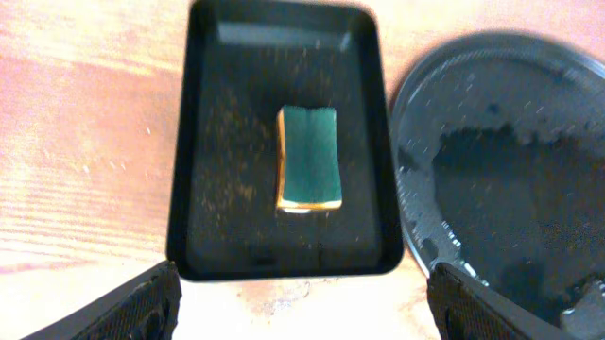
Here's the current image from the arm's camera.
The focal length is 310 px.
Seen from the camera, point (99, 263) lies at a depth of 251 millimetres.
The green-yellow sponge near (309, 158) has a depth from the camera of 271 millimetres.
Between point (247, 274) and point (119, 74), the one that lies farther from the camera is point (119, 74).
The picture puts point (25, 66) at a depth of 289 millimetres.
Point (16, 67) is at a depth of 288 millimetres.
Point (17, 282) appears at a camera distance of 239 millimetres.
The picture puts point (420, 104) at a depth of 336 millimetres.
